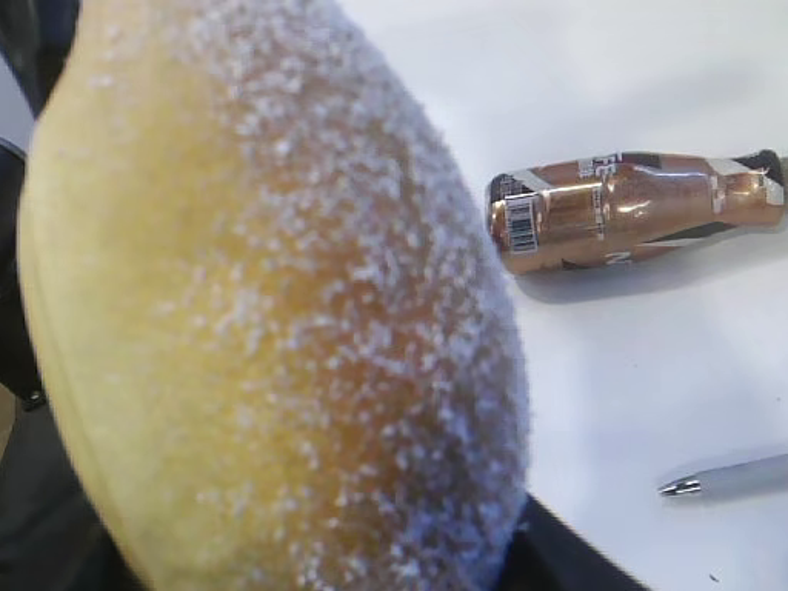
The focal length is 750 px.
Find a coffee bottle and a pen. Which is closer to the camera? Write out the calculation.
Coffee bottle: pixel (628, 208), depth ≈ 38.1 cm
Pen: pixel (736, 479), depth ≈ 32.0 cm
Depths: 32.0 < 38.1
Closer: pen
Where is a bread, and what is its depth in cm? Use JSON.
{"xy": [276, 340], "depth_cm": 7.8}
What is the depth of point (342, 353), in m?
0.080
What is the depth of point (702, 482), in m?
0.324
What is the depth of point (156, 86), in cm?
7.6
